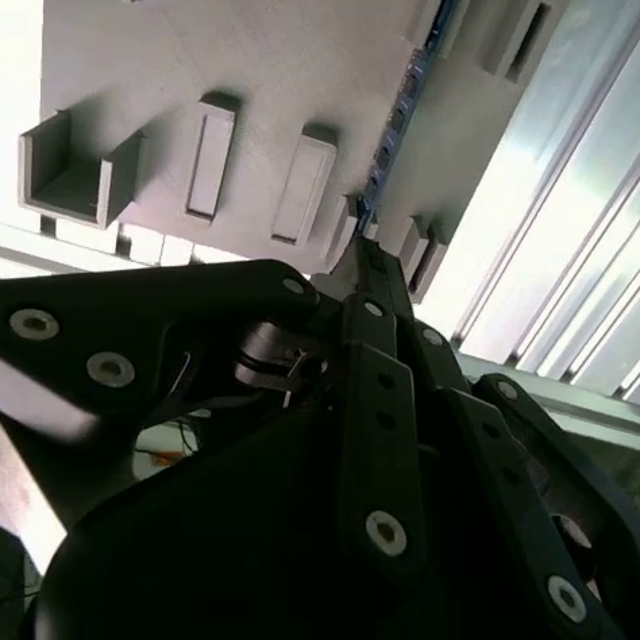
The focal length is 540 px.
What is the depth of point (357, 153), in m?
0.254
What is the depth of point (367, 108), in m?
0.243
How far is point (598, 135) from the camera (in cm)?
25.5
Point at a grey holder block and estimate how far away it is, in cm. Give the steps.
Pixel: (91, 193)
Endpoints: (20, 155), (135, 181)
Size in pixels = sqrt((135 - 20)^2 + (181 - 155)^2) = 118 px
Actual size ≈ 4.9 cm
Depth = focal length * actual size / size in pixels = 540 * 4.9 / 118 = 22.4 cm
